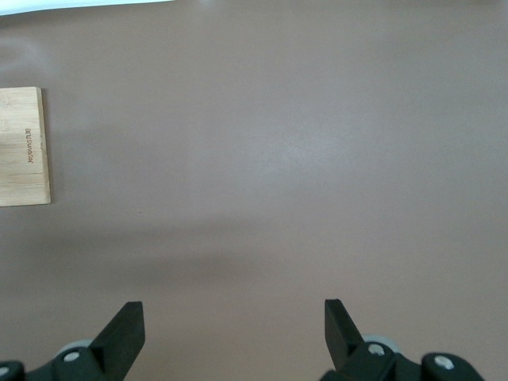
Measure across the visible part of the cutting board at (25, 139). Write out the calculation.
Actual span ≈ 24.0 cm
Edge pixels: (25, 87), (25, 205)
Apparent span = 205 - 87 = 118 px
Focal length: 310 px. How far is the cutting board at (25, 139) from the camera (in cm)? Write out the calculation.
Depth = focal length × actual span / apparent span = 310 × 24.0 / 118 = 63.1 cm
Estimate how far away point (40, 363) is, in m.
0.657
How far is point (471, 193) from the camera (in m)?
0.640
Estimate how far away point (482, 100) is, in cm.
63.1
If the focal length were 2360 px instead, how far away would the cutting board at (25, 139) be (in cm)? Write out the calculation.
Depth = focal length × actual span / apparent span = 2360 × 24.0 / 118 = 480.0 cm
